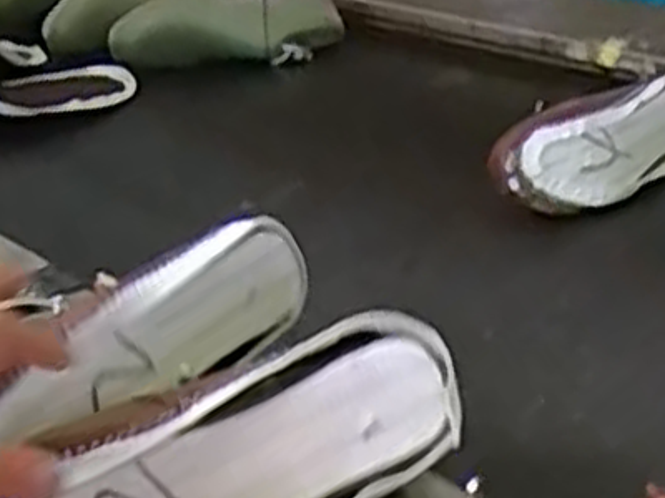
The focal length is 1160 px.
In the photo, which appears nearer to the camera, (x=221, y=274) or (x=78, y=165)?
(x=221, y=274)

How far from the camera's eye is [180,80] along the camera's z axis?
1246mm

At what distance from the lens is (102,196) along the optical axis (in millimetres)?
1032

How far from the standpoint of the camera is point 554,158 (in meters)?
0.89

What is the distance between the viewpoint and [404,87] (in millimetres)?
1207

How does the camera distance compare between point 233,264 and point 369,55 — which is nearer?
point 233,264

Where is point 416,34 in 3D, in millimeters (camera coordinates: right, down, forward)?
(88, -227, 1240)

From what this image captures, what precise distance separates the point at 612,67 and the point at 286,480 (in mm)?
760

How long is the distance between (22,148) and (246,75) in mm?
264

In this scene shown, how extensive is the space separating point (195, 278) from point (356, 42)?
70.6 centimetres

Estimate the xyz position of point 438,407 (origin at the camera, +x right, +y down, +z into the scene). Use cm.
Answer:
(4.7, 7.1, 52.2)

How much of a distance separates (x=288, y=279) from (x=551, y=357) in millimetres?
197

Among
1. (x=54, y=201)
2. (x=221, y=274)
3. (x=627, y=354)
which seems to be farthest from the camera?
(x=54, y=201)

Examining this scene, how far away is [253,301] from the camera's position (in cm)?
63.1

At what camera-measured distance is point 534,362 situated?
737 mm

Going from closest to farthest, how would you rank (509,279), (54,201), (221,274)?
(221,274) < (509,279) < (54,201)

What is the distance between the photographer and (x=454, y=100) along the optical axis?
3.872 ft

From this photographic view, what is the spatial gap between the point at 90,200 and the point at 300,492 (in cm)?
59.4

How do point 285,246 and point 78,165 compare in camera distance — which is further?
point 78,165

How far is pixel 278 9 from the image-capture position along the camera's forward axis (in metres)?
1.24

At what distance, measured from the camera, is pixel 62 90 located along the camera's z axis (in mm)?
1156

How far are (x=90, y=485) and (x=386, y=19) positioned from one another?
34.45 inches

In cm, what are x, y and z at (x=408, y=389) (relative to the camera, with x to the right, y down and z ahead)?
(3.4, 6.3, 52.1)
